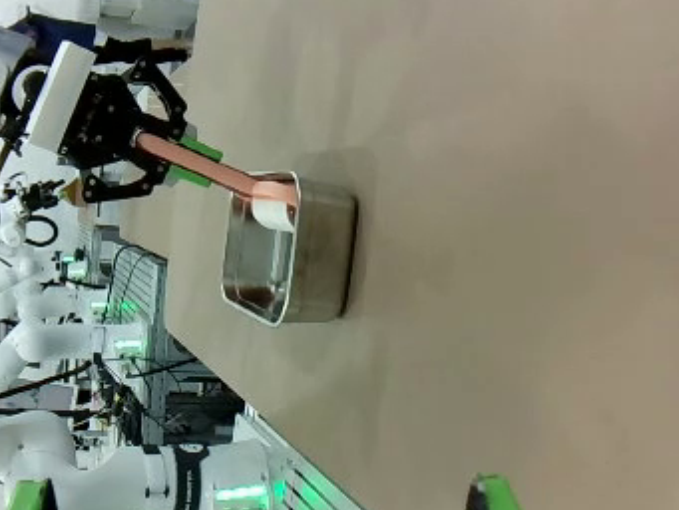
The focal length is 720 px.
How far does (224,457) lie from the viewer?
1.042 meters

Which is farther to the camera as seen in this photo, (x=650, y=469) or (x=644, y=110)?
(x=644, y=110)

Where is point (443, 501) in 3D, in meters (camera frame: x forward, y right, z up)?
(0.440, 0.068, -0.155)

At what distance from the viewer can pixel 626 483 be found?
312 mm

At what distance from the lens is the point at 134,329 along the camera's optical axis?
2213 mm

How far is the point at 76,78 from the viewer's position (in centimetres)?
46.2

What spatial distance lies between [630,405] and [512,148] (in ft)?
0.555

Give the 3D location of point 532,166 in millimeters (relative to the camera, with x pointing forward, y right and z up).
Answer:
(401, 110, 51)

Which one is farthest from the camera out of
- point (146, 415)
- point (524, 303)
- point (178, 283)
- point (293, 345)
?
point (146, 415)

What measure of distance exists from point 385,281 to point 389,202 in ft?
0.197

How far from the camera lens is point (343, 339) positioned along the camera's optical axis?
0.586m

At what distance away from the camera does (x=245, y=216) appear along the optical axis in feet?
2.349

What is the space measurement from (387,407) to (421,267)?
105 millimetres

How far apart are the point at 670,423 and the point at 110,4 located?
427.9 centimetres

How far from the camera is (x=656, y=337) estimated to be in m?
0.310

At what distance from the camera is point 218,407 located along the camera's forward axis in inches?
94.26

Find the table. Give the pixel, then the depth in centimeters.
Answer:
(630, 118), 33.6 centimeters

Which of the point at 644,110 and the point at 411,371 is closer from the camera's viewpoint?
the point at 644,110
